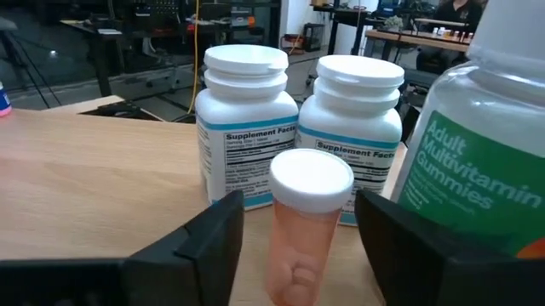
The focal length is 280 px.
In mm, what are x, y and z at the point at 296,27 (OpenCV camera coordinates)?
(334, -2252, 4939)

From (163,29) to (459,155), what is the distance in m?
2.403

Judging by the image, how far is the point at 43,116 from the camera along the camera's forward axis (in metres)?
0.232

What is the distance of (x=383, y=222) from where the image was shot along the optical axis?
0.083 metres

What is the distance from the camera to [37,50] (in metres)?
2.614

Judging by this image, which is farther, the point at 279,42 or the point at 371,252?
the point at 279,42

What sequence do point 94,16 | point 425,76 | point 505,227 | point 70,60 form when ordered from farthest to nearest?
point 70,60
point 425,76
point 94,16
point 505,227

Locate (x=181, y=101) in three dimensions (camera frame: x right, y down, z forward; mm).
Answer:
(-1005, -543, 2890)

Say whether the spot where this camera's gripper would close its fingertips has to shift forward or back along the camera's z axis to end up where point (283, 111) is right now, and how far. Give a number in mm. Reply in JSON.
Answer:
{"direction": "forward", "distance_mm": 27}

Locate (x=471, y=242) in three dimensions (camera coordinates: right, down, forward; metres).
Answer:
(0.045, 0.021, 0.063)

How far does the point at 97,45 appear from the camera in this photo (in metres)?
2.053

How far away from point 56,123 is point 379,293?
0.863ft

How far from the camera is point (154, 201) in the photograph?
161 mm

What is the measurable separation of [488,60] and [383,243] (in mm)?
61

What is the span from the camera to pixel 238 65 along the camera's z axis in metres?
0.119

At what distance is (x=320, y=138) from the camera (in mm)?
132

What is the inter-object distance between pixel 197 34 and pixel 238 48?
2390mm

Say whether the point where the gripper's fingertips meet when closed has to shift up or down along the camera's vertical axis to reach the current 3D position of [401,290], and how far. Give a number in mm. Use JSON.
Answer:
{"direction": "down", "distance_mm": 19}

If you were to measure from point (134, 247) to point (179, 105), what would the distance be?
9.414ft

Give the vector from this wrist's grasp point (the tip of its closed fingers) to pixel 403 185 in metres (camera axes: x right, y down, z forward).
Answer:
(0.037, -0.006, -0.003)

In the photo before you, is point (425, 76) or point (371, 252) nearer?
point (371, 252)

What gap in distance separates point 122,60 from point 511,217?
372.4cm

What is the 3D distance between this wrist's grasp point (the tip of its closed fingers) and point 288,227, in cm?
2.5

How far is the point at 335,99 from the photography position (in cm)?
12.4

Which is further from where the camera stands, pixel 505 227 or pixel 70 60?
pixel 70 60

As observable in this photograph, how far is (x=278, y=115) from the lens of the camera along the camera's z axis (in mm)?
135

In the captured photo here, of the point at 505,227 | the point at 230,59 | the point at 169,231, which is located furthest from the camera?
the point at 169,231
